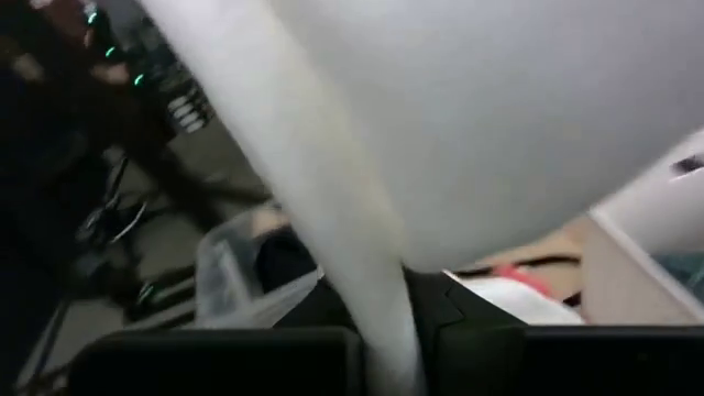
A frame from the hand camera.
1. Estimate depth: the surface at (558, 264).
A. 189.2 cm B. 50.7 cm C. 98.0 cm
B
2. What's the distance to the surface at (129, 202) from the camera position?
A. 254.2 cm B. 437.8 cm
A
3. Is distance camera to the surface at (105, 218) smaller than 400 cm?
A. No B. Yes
B
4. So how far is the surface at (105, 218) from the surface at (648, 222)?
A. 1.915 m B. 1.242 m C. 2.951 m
C
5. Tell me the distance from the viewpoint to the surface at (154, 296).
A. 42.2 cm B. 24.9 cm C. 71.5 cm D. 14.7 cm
C
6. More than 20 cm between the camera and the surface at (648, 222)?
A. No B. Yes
B
